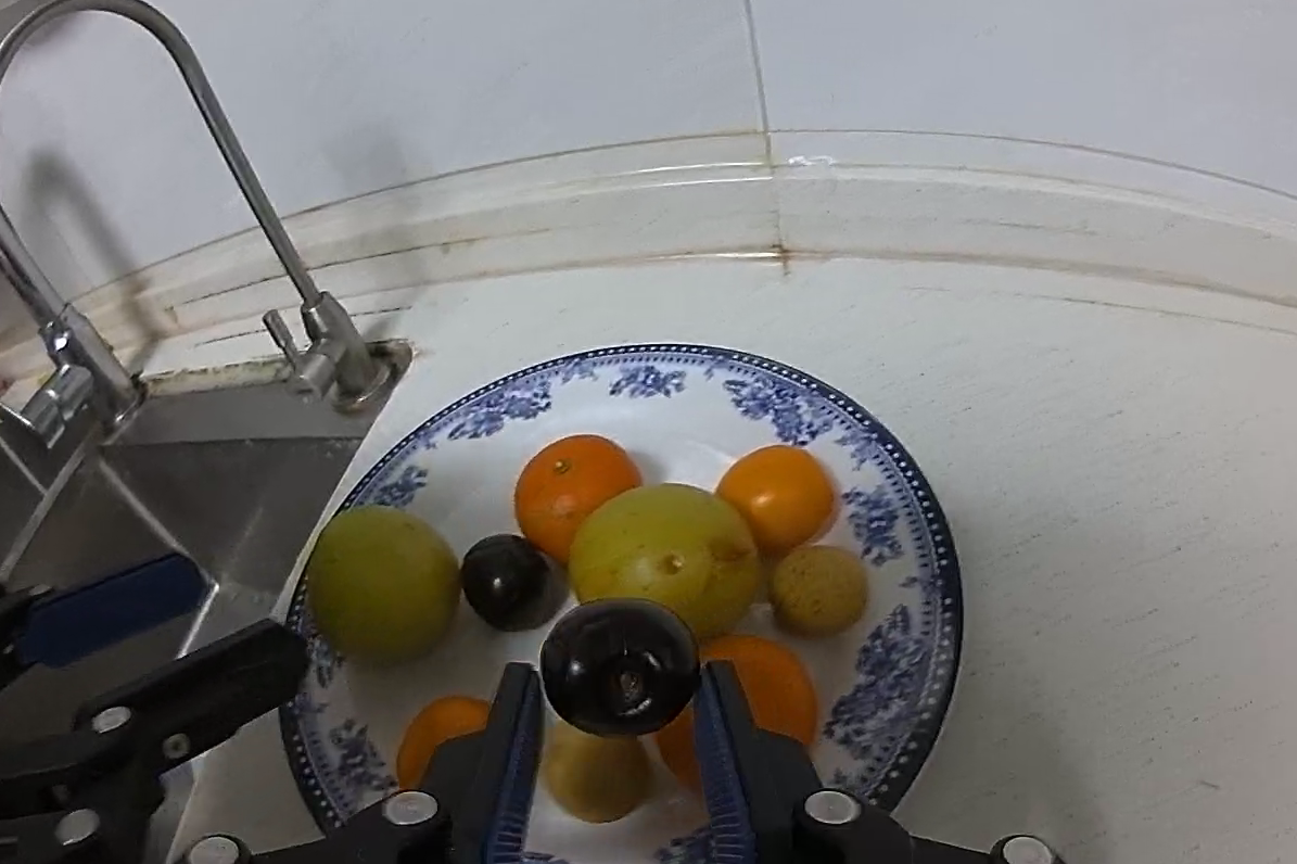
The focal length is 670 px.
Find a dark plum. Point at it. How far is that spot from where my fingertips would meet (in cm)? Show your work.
Where the fingertips would meet: pixel (623, 683), depth ≈ 12.9 cm
Dark plum: pixel (620, 670), depth ≈ 10.9 cm
Ahead = object depth − fingertip depth = 10.9 − 12.9 = -2.0 cm
Right of the fingertips ≈ -0.1 cm
Down from the fingertips ≈ -0.8 cm
Distance = √(ahead² + right² + down²) = √((-2.0)² + (-0.1)² + (-0.8)²) = 2.2 cm
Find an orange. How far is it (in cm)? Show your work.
Location: (576, 488)
Opposite edges: (525, 536), (611, 441)
Size in the image = √((611 − 525)² + (536 − 441)²) = 128 px
Actual size ≈ 3.9 cm
Depth = focal length × actual size / size in the image = 670 × 3.9 / 128 = 20.4 cm
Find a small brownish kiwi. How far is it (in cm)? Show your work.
Location: (817, 588)
Opposite edges: (818, 546), (818, 638)
Size in the image = 638 − 546 = 92 px
Actual size ≈ 2.5 cm
Depth = focal length × actual size / size in the image = 670 × 2.5 / 92 = 18.2 cm
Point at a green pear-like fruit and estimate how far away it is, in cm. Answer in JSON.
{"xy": [383, 583], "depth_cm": 18.2}
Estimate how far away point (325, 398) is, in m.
0.336
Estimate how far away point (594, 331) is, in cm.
30.5
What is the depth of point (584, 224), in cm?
32.7
